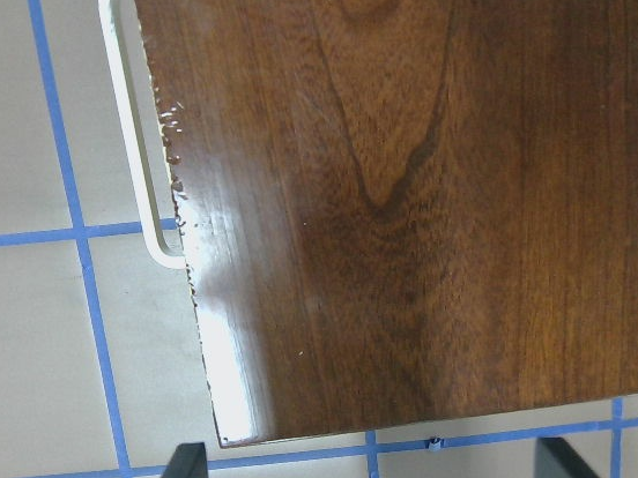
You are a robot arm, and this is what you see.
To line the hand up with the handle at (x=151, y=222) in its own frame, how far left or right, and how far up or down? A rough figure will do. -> Move 0.12 m to the left and 0.06 m up.
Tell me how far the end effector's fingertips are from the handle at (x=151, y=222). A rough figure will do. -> About 0.21 m from the handle at (x=151, y=222).
